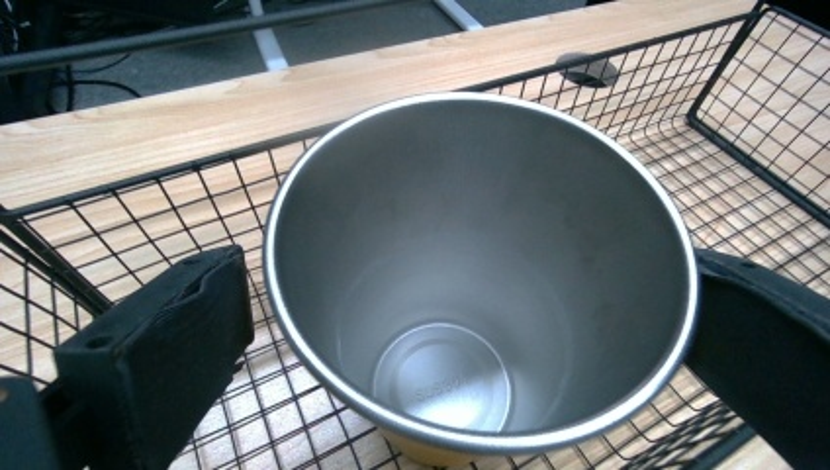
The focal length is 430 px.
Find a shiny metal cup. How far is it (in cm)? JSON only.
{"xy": [480, 273], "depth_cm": 15.4}
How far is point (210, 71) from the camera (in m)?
1.425
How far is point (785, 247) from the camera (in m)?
0.232
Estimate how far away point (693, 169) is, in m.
0.267
